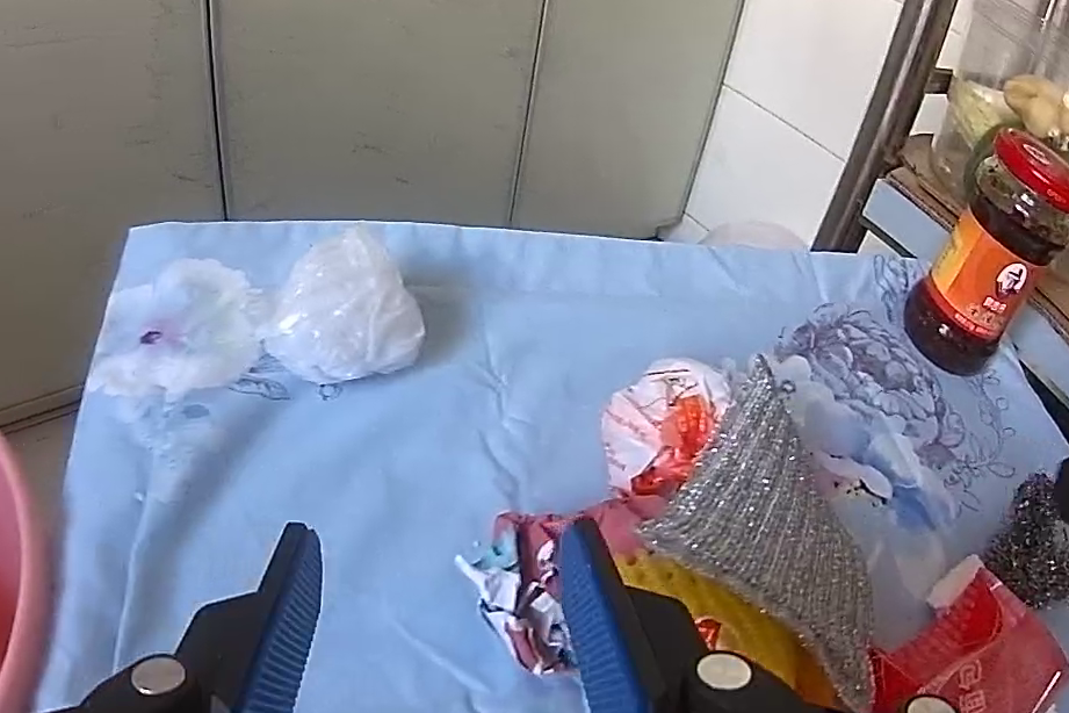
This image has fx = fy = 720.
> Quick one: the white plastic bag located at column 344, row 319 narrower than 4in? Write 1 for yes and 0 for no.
1
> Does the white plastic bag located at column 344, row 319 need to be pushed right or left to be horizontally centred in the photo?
right
